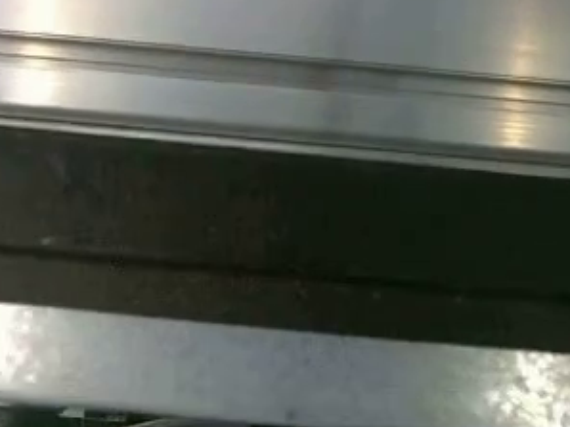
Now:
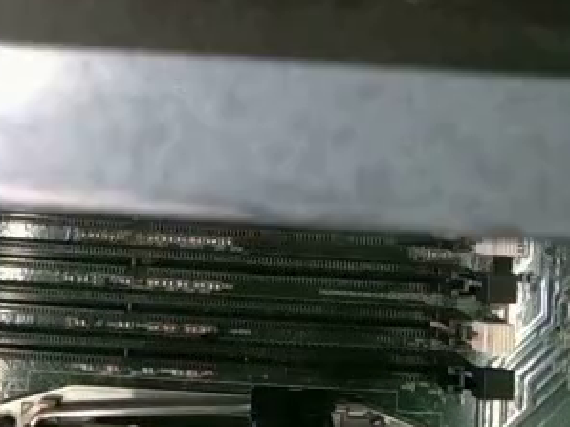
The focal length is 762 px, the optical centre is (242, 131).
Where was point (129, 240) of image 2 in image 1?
hidden
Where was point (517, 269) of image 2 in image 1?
hidden
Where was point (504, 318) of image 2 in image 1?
hidden
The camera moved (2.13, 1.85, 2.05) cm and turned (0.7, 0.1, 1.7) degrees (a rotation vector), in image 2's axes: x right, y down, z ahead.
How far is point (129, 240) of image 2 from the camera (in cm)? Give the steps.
In image 1: hidden, so can't triangulate
Estimated depth ≈ 17.0 cm
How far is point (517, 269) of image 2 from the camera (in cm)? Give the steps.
In image 1: hidden, so can't triangulate
Estimated depth ≈ 17.9 cm
